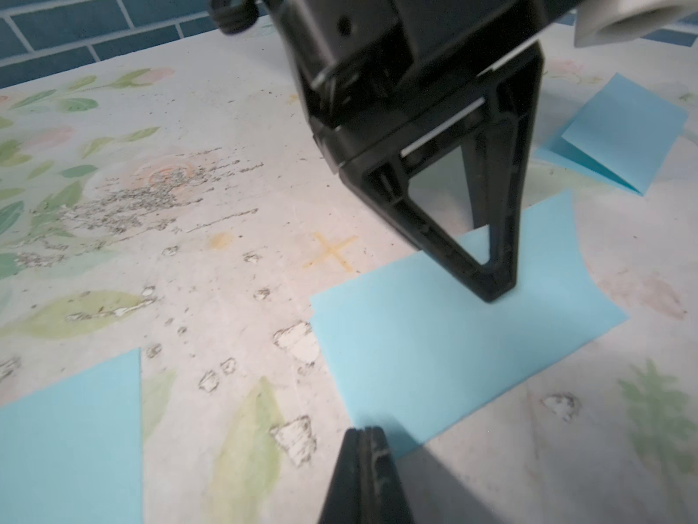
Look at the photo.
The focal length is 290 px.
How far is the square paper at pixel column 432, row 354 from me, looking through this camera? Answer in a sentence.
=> From where the picture was taken, the square paper at pixel column 432, row 354 is about 0.114 m away.
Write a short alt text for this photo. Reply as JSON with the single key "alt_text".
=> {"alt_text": "A black robotic gripper over light-blue sheets of paper on a worn, leaf-patterned surface"}
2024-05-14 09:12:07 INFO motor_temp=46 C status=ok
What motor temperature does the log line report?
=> The log line reports a motor temperature of 46 C.
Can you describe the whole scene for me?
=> A black mechanical gripper reaches down to a blue sheet of paper on a pale surface printed with leaves and flowers, and there are more blue papers to the left and upper right. The surface is scuffed and chipped in places, and a blue brick-patterned wall or backing runs along the back.
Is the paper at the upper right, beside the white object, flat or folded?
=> It is folded, with its layers partly open.
